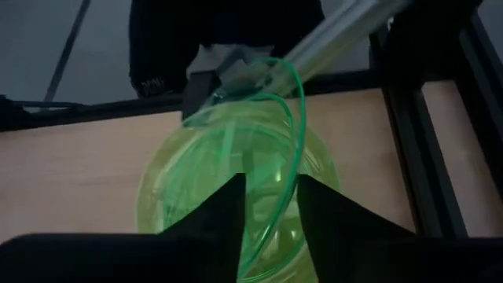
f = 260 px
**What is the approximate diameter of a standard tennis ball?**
About 6.7 centimetres

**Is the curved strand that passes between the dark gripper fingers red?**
No, the curved strand between the gripper fingers is green.

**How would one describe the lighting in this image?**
Dim, with dark shadows

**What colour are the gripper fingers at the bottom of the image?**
Black

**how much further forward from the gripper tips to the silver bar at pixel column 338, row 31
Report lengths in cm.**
7.4 cm

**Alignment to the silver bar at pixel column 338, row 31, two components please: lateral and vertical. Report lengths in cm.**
Right: 4.2 cm, up: 6.7 cm

